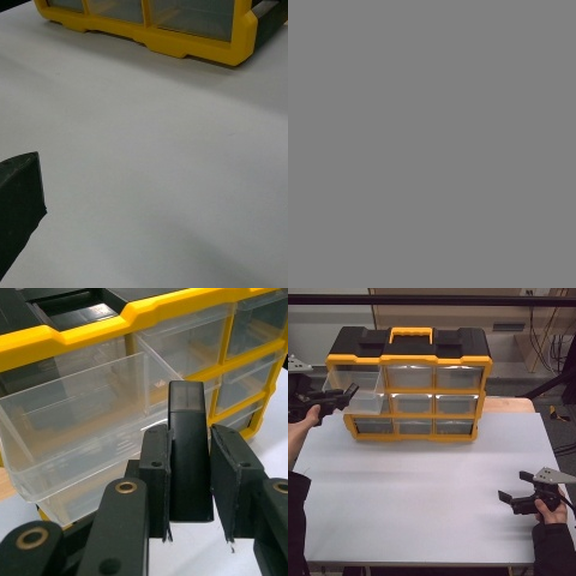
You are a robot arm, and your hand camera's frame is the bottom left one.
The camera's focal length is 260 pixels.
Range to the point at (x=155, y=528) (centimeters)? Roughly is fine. 8
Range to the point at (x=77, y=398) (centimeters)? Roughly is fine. 20
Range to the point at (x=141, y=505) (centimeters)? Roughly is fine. 6
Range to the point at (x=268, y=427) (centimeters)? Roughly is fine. 53
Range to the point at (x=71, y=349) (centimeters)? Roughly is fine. 19
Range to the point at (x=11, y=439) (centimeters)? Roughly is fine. 18
